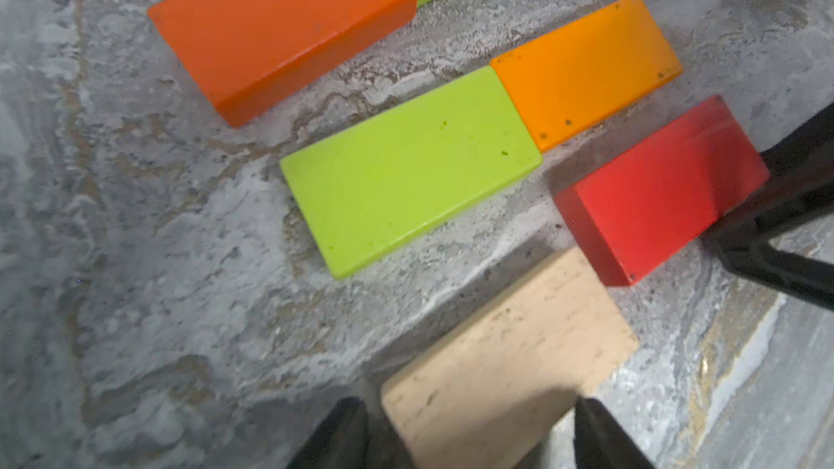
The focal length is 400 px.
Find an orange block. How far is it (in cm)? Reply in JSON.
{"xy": [587, 70], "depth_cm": 11.2}
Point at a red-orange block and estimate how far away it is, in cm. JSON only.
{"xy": [278, 18], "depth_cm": 9.6}
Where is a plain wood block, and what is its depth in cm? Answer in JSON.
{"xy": [502, 372], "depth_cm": 9.0}
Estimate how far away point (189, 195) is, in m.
0.10
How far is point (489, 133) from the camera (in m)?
0.10
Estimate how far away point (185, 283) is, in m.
0.09
